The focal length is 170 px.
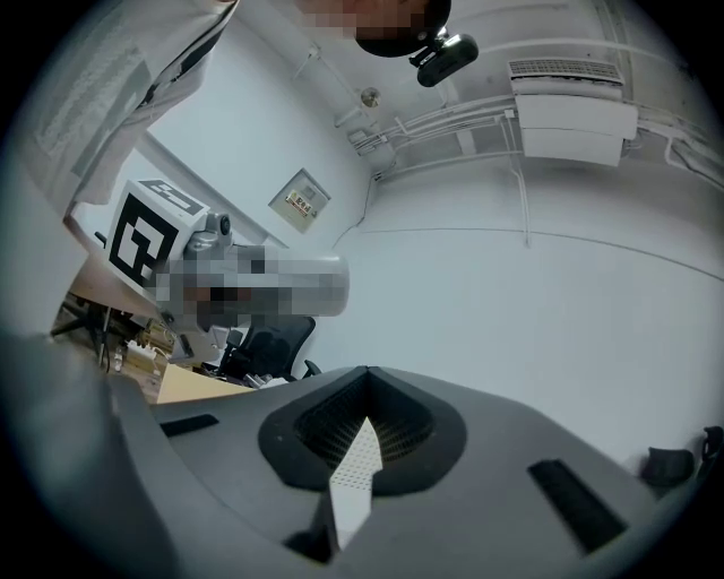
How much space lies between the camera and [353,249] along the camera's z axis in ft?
5.99

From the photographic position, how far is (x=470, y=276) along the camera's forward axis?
96.0 centimetres

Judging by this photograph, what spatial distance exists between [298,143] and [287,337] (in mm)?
1835

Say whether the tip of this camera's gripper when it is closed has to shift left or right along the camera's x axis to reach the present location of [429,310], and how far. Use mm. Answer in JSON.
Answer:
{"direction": "right", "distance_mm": 420}

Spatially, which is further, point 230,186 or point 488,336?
point 230,186

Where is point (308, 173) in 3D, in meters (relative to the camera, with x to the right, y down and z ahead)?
(-0.560, -1.157, 1.502)

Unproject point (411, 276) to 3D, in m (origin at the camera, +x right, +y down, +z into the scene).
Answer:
(0.352, -0.080, 1.229)

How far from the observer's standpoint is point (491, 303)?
0.81 metres

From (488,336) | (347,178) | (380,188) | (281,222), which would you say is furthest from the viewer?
(380,188)

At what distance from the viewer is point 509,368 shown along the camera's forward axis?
2.030 ft

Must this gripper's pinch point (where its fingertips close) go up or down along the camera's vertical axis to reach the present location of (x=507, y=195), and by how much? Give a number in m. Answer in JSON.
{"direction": "up", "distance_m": 0.781}

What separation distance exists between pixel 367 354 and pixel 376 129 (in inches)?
87.83

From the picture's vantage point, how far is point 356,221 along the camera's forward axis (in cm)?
200.5

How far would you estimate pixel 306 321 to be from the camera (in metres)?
1.32

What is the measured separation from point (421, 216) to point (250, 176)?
1564mm

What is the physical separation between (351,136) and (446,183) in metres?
1.24

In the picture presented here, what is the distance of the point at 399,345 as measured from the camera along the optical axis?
102.4 centimetres

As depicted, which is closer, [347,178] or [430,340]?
[430,340]

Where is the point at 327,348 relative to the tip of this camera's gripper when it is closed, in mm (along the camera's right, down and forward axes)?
(-291, 459, 1248)

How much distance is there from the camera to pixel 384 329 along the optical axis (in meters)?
1.14

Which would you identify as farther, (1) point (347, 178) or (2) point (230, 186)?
(1) point (347, 178)

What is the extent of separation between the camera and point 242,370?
84.1cm

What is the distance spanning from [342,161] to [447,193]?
1236 millimetres

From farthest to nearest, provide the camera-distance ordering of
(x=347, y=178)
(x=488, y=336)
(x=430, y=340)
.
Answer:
(x=347, y=178)
(x=430, y=340)
(x=488, y=336)

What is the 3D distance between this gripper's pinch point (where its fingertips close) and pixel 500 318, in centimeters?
98.0

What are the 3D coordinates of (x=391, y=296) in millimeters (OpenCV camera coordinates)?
(210, 70, 1242)

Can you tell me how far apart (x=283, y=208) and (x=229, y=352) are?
1.28 metres
